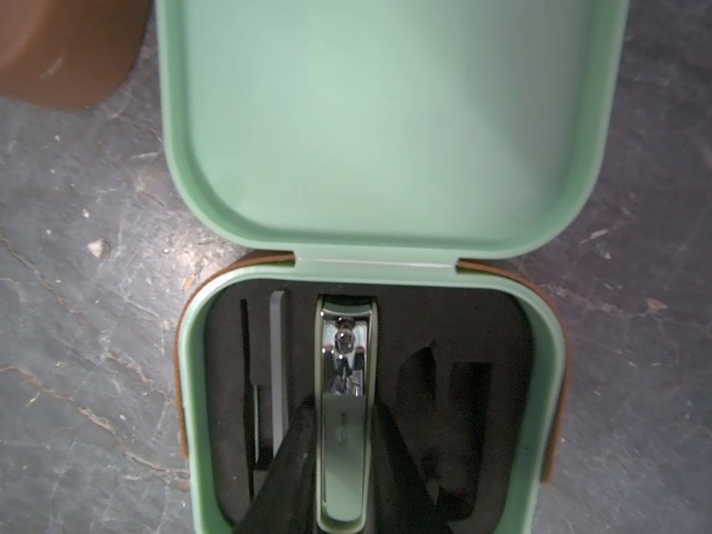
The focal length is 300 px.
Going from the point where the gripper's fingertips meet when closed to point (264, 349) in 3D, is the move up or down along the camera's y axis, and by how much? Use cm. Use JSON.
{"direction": "up", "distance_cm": 2.4}

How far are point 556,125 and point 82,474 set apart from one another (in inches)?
7.97

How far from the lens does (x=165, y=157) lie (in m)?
0.087

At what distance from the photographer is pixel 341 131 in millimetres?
77

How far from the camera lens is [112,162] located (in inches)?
3.49

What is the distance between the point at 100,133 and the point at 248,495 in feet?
0.392

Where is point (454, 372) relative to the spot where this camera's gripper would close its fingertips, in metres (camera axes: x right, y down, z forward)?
(0.035, -0.017, 0.001)

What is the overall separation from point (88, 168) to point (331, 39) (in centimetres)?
8.3

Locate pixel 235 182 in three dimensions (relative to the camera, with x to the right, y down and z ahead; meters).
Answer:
(-0.035, -0.023, 0.085)

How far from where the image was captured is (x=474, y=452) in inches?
4.21

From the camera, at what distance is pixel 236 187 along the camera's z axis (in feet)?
0.280

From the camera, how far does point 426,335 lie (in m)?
0.093

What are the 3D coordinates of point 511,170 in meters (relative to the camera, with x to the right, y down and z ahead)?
(0.044, -0.026, 0.087)

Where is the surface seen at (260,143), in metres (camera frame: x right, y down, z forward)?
(-0.026, -0.031, 0.080)

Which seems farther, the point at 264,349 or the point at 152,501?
the point at 152,501

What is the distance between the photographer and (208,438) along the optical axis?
0.101 m

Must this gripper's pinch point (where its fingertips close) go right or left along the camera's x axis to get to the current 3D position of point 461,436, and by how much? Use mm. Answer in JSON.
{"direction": "right", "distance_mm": 39}

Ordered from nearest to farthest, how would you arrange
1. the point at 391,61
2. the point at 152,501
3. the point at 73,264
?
the point at 391,61 < the point at 73,264 < the point at 152,501

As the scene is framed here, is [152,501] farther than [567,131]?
Yes

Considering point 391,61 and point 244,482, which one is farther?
point 244,482

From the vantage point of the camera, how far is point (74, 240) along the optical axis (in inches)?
3.72

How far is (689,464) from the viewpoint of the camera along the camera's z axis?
0.118 m

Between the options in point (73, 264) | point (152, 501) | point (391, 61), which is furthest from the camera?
point (152, 501)

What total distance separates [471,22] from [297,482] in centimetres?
11.3

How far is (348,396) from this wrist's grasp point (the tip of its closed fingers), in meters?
0.016

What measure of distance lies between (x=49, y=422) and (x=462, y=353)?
15.3 cm

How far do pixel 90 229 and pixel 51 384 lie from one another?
0.193 ft
